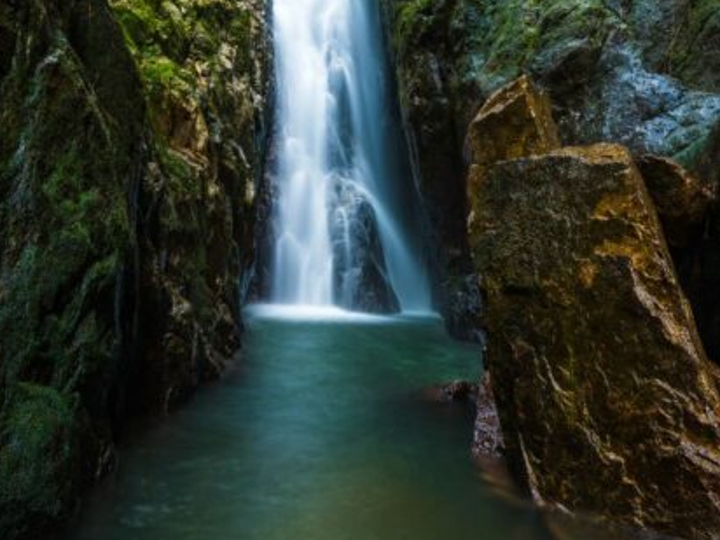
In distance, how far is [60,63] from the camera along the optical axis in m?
4.38

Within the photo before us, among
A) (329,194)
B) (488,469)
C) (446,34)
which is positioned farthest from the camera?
(329,194)

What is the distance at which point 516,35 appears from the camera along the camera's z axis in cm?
965

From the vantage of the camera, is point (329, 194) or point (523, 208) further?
point (329, 194)

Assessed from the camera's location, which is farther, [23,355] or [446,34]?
[446,34]

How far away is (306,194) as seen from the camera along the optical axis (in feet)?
53.0

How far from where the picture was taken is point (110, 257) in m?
4.65

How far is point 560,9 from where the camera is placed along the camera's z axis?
9.19 metres

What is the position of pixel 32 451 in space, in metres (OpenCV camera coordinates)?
(-1.90, 1.05, 3.67)

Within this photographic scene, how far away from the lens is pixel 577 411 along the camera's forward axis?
443cm

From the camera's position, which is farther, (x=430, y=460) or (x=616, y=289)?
(x=430, y=460)

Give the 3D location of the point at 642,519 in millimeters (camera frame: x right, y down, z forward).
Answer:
(1746, 1541, 4098)

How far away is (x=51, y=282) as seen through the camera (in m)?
4.08

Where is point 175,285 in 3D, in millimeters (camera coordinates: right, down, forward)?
(-2114, 174, 7192)

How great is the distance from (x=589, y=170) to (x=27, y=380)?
158 inches

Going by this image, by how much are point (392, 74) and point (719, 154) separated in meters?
11.9

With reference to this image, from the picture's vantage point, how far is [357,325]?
13.2 m

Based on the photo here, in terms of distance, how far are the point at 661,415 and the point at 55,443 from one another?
3.77 meters

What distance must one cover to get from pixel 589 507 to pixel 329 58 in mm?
15564

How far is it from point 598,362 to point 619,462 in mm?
637

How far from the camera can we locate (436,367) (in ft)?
32.2

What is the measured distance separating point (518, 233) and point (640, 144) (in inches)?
137

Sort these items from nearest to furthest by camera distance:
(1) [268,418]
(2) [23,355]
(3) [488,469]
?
(2) [23,355] < (3) [488,469] < (1) [268,418]
